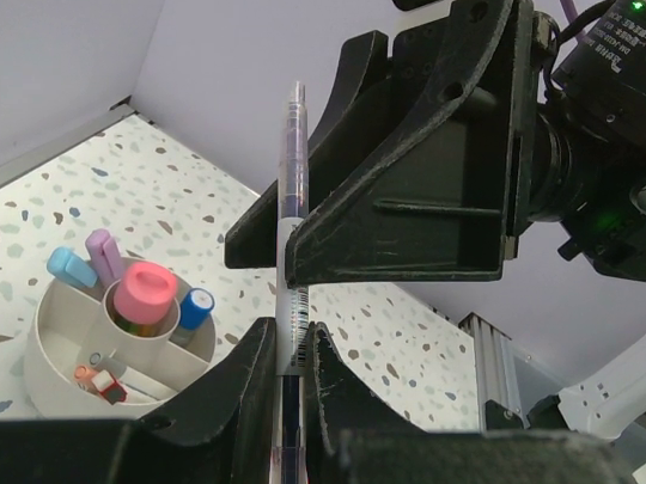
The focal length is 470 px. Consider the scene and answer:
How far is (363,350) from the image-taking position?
0.669 m

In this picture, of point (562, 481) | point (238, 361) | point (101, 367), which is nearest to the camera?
point (562, 481)

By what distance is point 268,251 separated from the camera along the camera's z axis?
168mm

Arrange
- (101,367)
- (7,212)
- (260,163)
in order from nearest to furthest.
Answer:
1. (101,367)
2. (7,212)
3. (260,163)

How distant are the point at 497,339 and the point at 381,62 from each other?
784 millimetres

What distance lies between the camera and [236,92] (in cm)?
76.7

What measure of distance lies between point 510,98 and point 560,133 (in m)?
0.083

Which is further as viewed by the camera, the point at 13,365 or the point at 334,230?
the point at 13,365

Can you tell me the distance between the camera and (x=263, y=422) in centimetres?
10.5

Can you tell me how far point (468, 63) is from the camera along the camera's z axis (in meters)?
0.152

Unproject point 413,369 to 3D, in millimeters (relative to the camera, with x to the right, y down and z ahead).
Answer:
(136, 192, 699)

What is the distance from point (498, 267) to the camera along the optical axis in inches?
6.36

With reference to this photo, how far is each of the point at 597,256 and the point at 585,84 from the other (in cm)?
9.8

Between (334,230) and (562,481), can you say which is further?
(334,230)

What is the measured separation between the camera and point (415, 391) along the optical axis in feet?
2.196

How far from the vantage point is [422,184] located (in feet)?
0.507

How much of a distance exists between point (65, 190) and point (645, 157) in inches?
23.20

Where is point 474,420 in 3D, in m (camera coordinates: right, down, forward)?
(0.228, 0.269, 0.696)

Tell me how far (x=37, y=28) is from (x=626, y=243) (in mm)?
562

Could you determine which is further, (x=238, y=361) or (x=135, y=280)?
(x=135, y=280)

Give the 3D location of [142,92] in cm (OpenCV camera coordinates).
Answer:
(-31.2, -25.9, 80.4)

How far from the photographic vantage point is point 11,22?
1.446 ft

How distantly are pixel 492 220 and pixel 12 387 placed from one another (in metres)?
0.422
